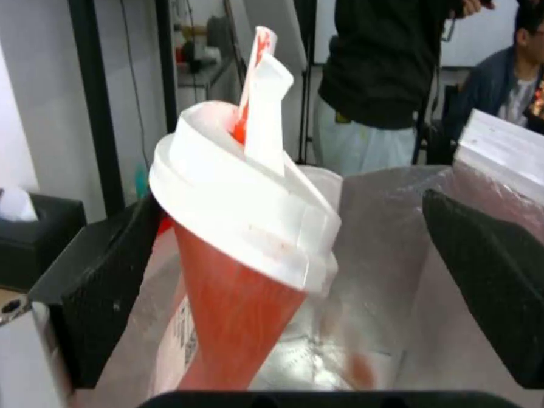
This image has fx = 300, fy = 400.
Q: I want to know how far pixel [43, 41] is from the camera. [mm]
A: 661 millimetres
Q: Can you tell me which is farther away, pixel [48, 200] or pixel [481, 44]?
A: pixel [481, 44]
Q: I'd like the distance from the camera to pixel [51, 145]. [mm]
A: 701 millimetres
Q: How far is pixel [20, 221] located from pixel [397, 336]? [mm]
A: 661 millimetres
